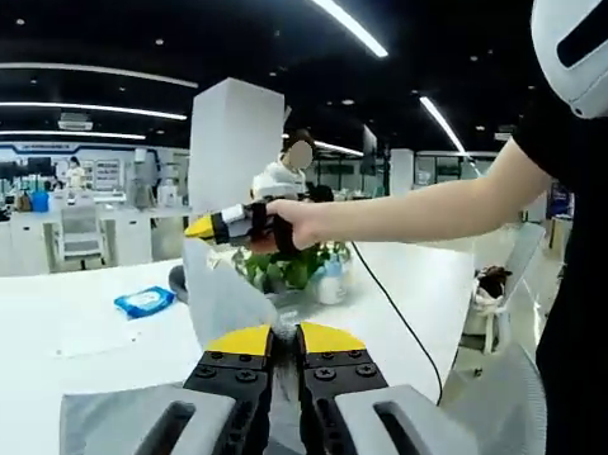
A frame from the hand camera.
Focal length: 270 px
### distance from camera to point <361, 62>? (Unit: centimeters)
298.2 centimeters

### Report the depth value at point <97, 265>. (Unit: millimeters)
2295 millimeters

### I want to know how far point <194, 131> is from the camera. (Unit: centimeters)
388.1 centimeters

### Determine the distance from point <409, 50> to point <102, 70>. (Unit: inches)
162.6 inches

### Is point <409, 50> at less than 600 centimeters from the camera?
yep

